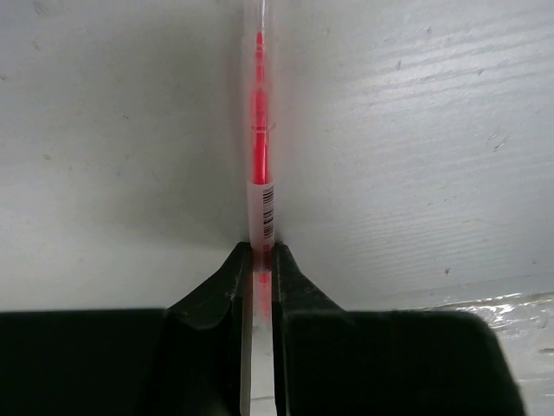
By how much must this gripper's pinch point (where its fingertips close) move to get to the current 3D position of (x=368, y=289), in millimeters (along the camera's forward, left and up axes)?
(18, -50, -21)

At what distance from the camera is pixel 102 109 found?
11.0 cm

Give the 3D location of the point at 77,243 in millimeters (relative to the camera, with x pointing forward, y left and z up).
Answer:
(152, 91, -14)

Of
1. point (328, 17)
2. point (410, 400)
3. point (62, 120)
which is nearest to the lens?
point (410, 400)

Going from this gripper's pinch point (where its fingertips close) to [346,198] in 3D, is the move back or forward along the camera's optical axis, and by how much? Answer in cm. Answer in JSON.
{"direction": "back", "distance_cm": 1.8}

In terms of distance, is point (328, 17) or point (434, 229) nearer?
point (328, 17)

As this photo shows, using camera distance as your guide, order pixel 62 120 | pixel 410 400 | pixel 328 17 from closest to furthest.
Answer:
pixel 410 400
pixel 328 17
pixel 62 120

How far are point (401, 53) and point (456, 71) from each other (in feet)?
0.06

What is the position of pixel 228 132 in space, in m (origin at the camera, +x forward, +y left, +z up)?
(0.114, 0.017, 0.027)

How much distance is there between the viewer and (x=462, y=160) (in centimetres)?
11.9

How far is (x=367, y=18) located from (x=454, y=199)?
2.98 inches

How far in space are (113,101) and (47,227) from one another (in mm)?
74

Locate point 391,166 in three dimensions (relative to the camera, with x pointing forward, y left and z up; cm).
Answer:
(12.2, -4.0, 1.7)

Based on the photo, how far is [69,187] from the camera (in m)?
0.13

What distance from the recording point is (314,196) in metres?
0.13

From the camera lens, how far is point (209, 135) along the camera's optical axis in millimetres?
115

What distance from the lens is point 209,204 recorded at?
0.444 ft

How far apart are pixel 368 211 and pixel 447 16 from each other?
7.0 cm

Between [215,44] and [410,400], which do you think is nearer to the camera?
[410,400]

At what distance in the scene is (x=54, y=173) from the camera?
12.7cm

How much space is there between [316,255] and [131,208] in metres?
0.08

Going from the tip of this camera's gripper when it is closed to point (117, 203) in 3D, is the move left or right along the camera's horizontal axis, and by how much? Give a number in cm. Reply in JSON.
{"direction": "left", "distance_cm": 5.9}

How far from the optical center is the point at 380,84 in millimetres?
103

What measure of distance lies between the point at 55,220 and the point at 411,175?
0.15 metres

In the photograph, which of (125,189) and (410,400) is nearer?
(410,400)

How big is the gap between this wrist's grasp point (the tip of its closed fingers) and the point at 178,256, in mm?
41

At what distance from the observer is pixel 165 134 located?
4.55 inches
